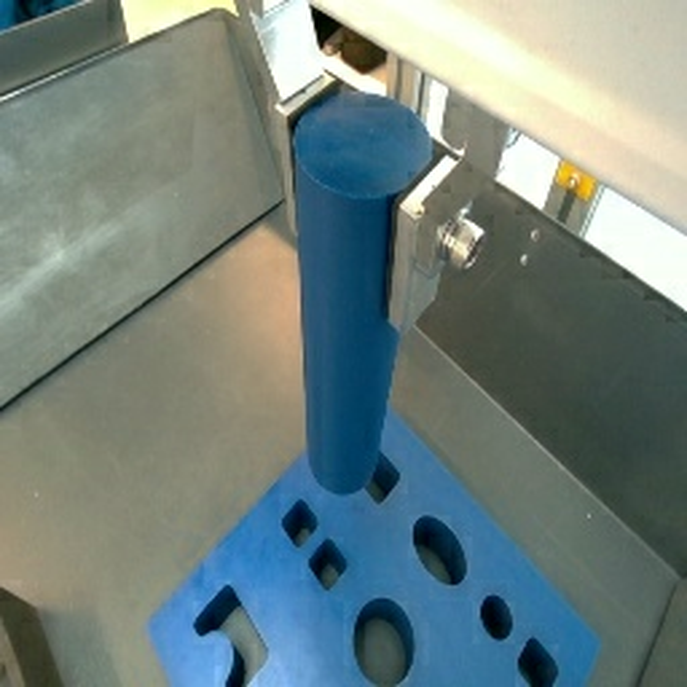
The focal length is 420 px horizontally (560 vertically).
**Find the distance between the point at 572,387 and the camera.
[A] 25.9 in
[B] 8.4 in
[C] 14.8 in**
C

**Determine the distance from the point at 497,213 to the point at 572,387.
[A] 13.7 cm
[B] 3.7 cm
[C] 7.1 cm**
A

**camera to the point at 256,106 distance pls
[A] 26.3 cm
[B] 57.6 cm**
B

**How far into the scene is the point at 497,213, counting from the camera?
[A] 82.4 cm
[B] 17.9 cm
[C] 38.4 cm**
C

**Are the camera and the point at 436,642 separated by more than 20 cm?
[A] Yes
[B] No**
A

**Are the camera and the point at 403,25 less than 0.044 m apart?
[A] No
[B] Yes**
A

